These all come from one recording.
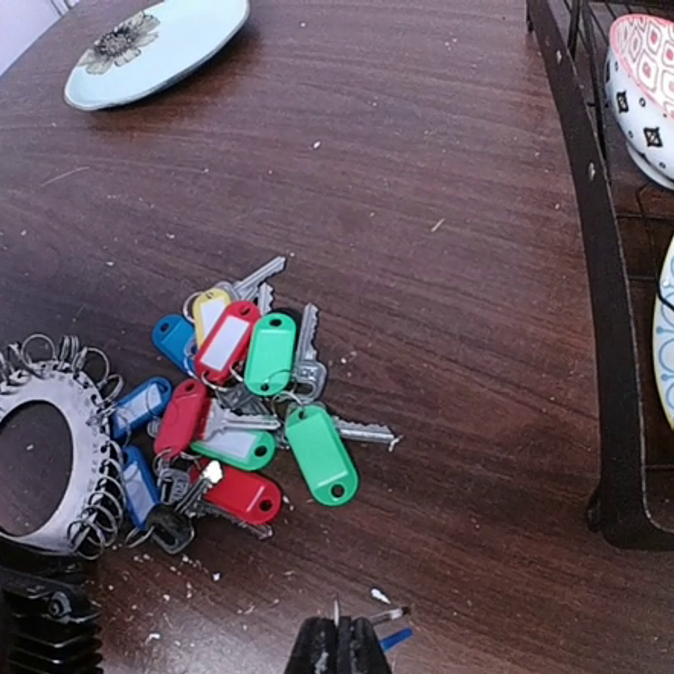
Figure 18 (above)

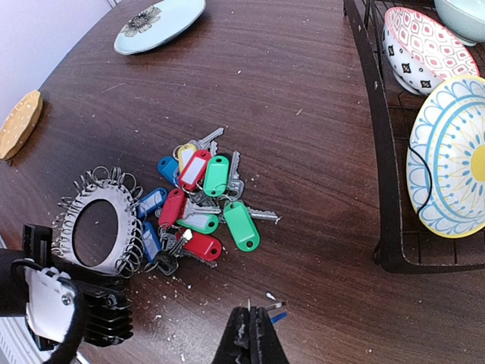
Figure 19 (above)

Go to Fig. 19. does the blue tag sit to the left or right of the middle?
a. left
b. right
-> a
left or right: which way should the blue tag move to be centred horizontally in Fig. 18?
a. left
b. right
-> b
